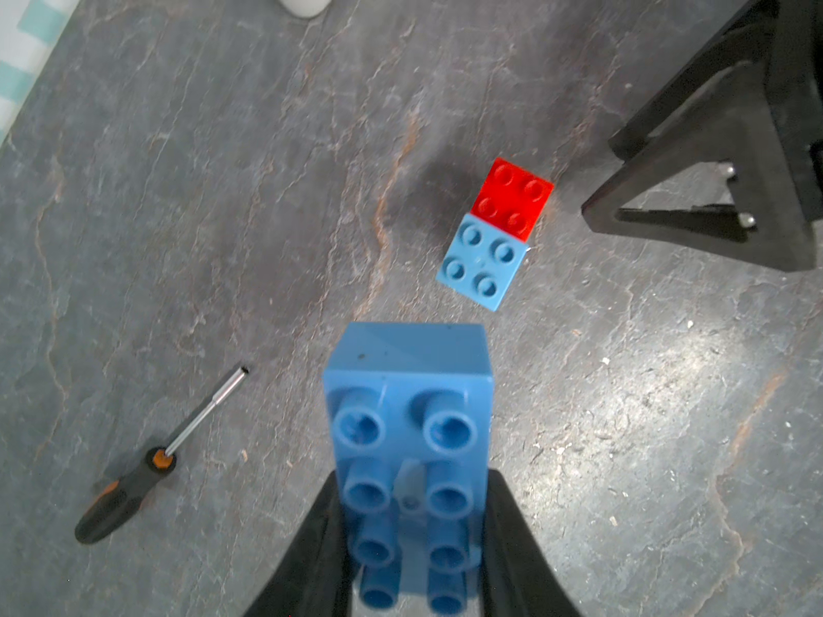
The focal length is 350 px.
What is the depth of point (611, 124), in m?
0.211
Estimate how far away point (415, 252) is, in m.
0.240
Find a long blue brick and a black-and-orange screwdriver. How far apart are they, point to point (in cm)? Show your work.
Long blue brick: pixel (407, 405), depth ≈ 6.5 cm
Black-and-orange screwdriver: pixel (126, 497), depth ≈ 27.1 cm
Offset in the image plane ≈ 25.7 cm
Depth offset = 27.1 - 6.5 = 20.6 cm
Straight-line distance = sqrt(offset in the image plane^2 + depth offset^2) = sqrt(25.7^2 + 20.6^2) = 32.9 cm
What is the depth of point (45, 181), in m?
0.294
